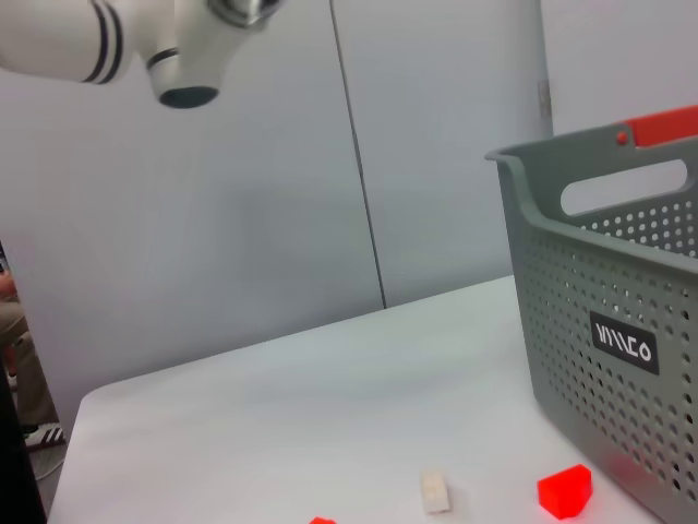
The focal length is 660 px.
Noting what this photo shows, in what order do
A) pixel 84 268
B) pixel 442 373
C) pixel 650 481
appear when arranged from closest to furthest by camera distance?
1. pixel 650 481
2. pixel 442 373
3. pixel 84 268

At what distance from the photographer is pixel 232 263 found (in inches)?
30.43

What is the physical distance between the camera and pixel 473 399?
0.54 metres

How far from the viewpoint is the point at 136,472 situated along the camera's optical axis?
0.53 metres

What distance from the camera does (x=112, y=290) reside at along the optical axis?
0.75 metres

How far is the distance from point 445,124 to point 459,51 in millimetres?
85

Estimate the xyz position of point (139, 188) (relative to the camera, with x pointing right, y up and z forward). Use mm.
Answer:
(-238, 84, 731)

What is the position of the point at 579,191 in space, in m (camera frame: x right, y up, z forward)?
(0.281, 0.092, 0.832)

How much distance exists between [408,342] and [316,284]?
0.17m

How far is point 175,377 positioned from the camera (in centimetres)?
71.5

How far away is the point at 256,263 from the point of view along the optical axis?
780mm

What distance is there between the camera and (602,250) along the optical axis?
1.094ft

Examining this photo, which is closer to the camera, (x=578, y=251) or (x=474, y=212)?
(x=578, y=251)

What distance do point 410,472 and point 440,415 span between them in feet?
0.25

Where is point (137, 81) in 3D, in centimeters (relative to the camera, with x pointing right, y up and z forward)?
(-23.0, 19.5, 70.6)

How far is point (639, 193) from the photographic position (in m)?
0.81

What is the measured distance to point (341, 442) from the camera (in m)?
0.51

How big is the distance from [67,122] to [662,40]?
0.62 metres

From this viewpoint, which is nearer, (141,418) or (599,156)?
(599,156)

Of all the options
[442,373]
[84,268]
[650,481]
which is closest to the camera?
[650,481]

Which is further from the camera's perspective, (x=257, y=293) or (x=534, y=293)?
(x=257, y=293)

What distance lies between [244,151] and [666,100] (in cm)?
45.4

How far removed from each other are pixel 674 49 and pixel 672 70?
2.0 centimetres
